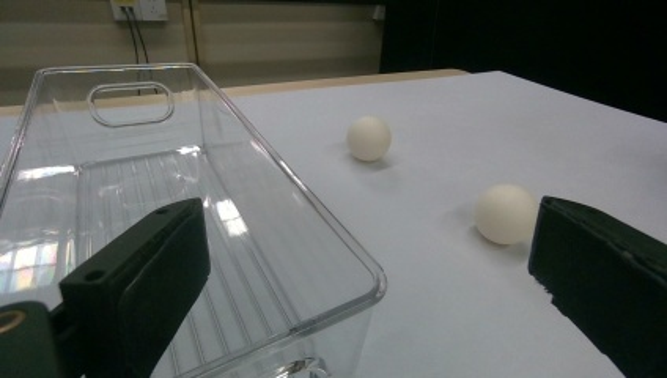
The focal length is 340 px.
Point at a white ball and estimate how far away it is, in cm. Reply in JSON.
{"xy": [368, 133], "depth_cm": 28.8}
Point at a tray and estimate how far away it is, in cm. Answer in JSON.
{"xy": [136, 140], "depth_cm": 28.1}
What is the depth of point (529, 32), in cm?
94.3
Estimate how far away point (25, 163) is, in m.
0.149
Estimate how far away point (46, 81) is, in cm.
22.0
